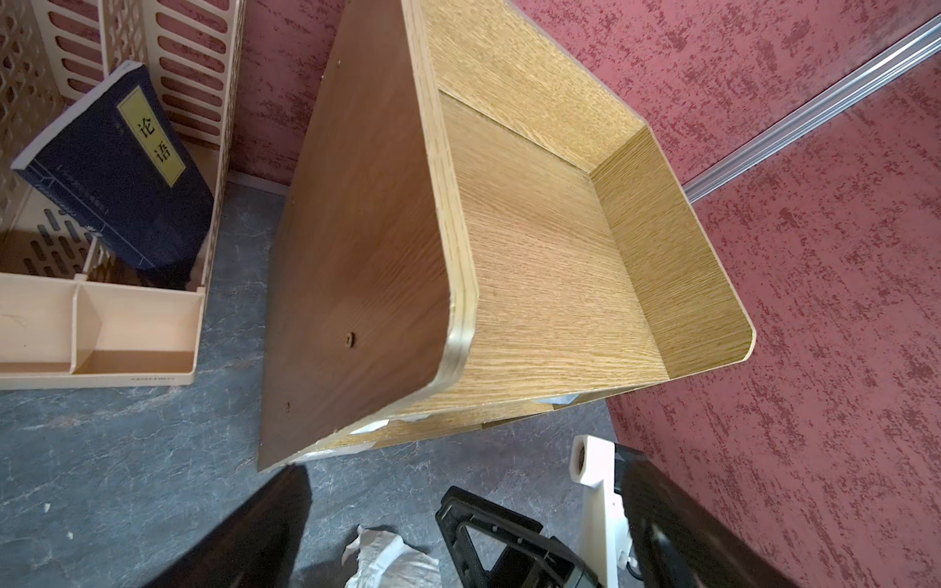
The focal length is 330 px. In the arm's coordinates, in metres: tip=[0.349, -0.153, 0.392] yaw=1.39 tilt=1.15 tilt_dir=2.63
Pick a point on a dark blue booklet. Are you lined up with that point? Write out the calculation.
Dark blue booklet: at (109, 162)
Spot straight below the gripper: (261, 510)
Gap right in the picture: about -0.206 m
Gap up in the picture: about 0.233 m
Picture right, in the arm's axes = (cos(yaw), sin(yaw)) = (cos(1.39), sin(1.39)) = (0.180, 0.984)
Picture up, in the arm's axes = (-sin(yaw), cos(yaw)) = (-0.984, 0.180)
Move = gap right * picture right + gap up * picture up = -0.206 * (0.180, 0.984) + 0.233 * (-0.984, 0.180) = (-0.266, -0.161) m
New position = tip + move = (0.349, -0.153) + (-0.266, -0.161) = (0.083, -0.314) m
Distance to move = sqrt((-0.266)^2 + (-0.161)^2) = 0.311 m
Lined up (within 0.02 m)? 0.311 >= 0.02, so no
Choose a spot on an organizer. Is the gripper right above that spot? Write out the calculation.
Organizer: at (93, 329)
Spot straight below the gripper: (261, 510)
Gap right in the picture: about -0.187 m
Gap up in the picture: about 0.133 m
Picture right, in the arm's axes = (cos(yaw), sin(yaw)) = (cos(1.39), sin(1.39)) = (0.180, 0.984)
Picture up, in the arm's axes = (-sin(yaw), cos(yaw)) = (-0.984, 0.180)
Move = gap right * picture right + gap up * picture up = -0.187 * (0.180, 0.984) + 0.133 * (-0.984, 0.180) = (-0.165, -0.160) m
New position = tip + move = (0.349, -0.153) + (-0.165, -0.160) = (0.184, -0.313) m
Distance to move = sqrt((-0.165)^2 + (-0.160)^2) = 0.230 m
Lined up (within 0.02 m)? 0.230 >= 0.02, so no
